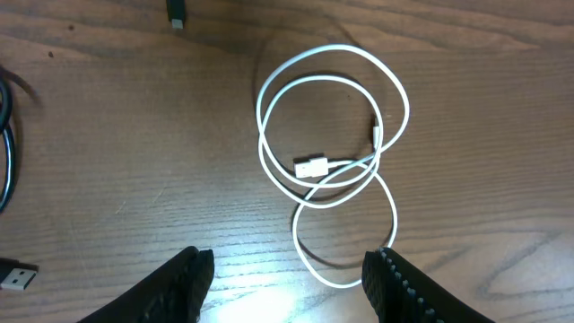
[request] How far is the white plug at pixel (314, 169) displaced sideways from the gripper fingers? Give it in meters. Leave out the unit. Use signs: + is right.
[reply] +0.020
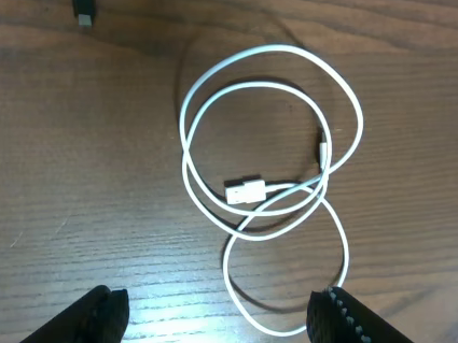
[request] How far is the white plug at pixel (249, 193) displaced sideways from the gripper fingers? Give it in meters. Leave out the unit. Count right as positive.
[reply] +0.020
